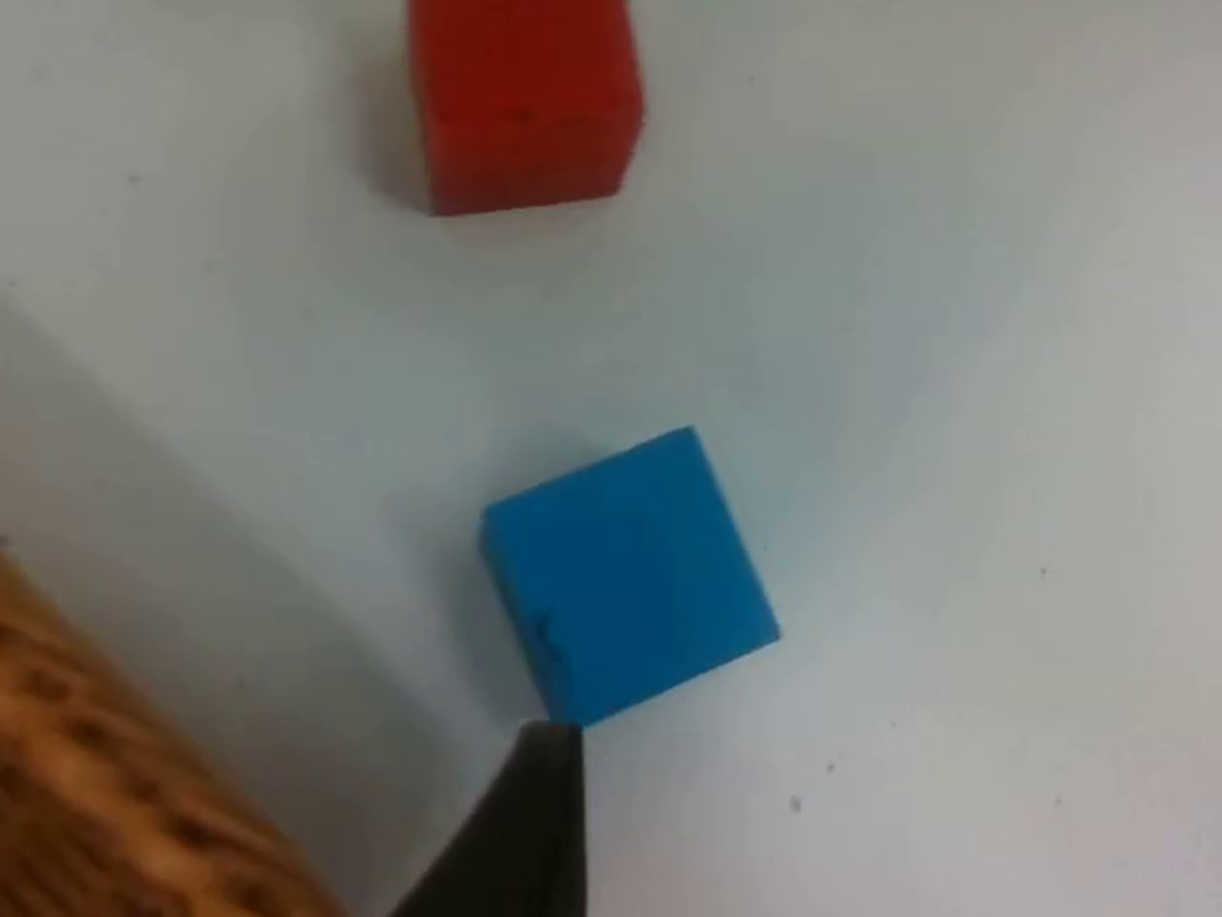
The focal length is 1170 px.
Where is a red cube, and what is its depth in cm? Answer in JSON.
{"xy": [526, 98], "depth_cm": 25.4}
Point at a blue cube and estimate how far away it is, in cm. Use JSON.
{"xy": [629, 575], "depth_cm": 24.2}
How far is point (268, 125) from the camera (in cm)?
29.7
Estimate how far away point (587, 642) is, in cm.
23.8
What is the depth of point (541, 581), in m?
0.240
